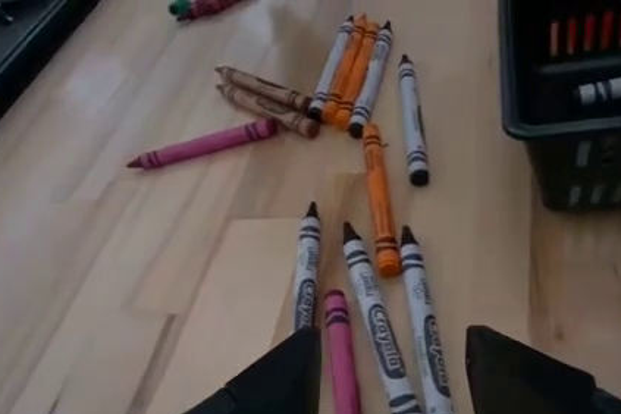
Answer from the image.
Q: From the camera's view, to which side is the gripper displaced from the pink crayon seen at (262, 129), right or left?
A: right
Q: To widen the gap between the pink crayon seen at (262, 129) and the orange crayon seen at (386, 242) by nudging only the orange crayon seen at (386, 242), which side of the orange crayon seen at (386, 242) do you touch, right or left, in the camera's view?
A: left
